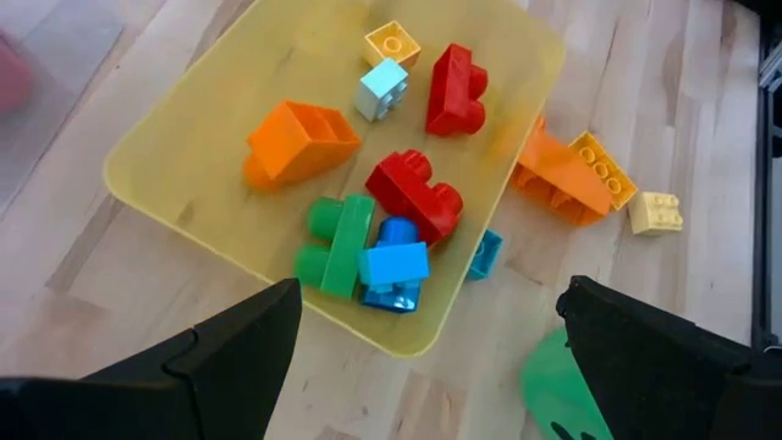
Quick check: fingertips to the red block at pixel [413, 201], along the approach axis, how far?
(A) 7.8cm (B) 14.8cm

B

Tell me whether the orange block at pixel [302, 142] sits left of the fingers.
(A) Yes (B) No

A

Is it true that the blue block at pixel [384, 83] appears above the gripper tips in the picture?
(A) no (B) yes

B

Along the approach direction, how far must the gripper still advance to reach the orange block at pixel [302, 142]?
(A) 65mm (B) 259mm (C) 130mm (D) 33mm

C

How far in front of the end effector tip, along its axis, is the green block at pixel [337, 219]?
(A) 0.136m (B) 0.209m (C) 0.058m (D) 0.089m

A

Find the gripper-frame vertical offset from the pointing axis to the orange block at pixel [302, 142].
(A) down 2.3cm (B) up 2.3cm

B

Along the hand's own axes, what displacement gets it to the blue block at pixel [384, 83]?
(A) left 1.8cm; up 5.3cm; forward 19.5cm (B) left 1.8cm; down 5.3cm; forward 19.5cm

A

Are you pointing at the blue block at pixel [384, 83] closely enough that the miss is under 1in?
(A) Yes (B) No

B

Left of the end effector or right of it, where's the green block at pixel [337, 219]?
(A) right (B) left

B

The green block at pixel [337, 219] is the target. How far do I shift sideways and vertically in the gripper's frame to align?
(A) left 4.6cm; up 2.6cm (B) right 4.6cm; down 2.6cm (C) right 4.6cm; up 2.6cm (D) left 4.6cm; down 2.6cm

D

